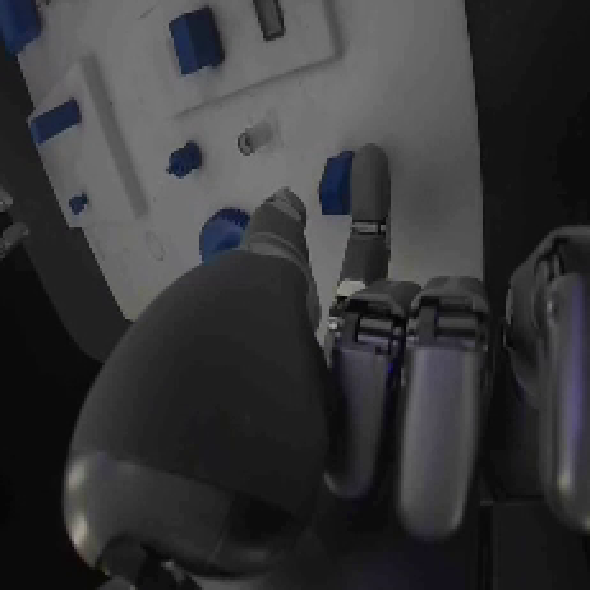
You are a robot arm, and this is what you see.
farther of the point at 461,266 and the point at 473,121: the point at 461,266
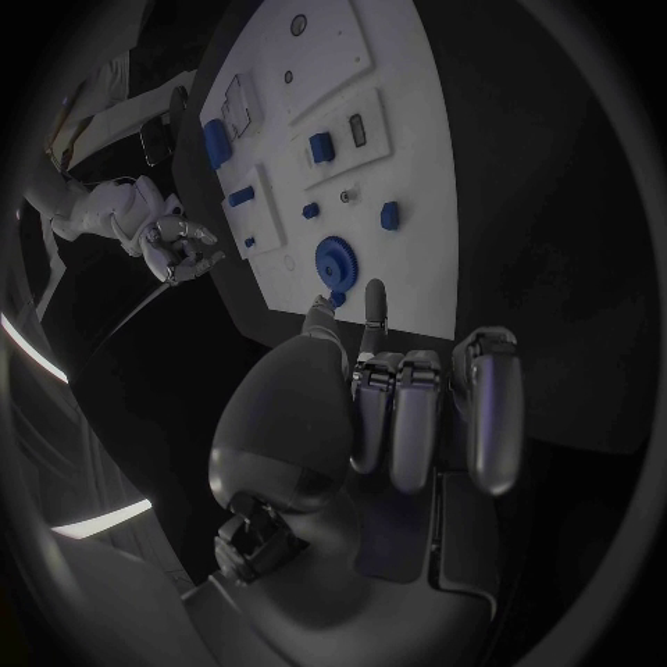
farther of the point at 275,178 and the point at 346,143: the point at 275,178
